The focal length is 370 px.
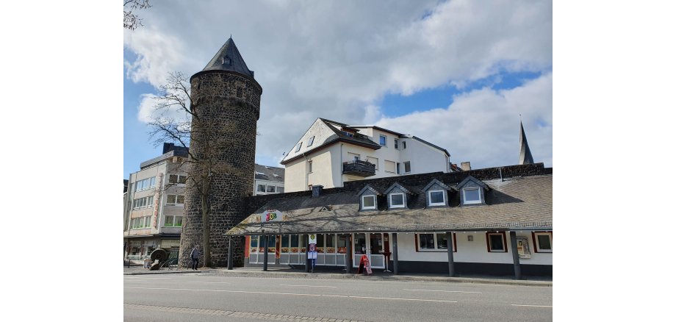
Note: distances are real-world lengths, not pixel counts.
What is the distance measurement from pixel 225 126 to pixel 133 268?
1166 centimetres

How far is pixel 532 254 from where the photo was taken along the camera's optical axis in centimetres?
1495

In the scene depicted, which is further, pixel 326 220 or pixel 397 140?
pixel 397 140

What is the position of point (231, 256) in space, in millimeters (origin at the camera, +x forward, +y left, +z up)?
(22000, 6304, -5655)

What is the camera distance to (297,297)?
9117 mm

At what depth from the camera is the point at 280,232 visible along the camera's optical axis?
1923 centimetres

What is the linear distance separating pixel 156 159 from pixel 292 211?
1227 inches

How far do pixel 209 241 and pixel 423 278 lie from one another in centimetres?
1548

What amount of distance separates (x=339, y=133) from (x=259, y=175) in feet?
68.5

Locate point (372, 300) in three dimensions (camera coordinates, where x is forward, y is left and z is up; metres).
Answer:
(8.47, -0.78, -3.16)

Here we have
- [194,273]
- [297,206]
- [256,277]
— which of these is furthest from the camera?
[297,206]

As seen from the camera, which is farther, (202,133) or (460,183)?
(202,133)

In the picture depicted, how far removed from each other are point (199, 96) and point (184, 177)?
1645 centimetres

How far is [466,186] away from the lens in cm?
1728

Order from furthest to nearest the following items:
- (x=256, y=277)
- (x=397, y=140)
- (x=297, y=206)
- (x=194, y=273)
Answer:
(x=397, y=140) > (x=297, y=206) > (x=194, y=273) > (x=256, y=277)

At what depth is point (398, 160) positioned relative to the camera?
1467 inches

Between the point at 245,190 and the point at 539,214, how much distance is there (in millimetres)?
19484

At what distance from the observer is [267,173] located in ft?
169

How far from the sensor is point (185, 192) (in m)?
26.3

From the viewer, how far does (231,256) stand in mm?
22047

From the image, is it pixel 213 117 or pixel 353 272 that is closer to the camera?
pixel 353 272

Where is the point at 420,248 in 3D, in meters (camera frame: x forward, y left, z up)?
(17.50, -3.88, -4.12)

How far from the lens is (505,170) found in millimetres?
18375
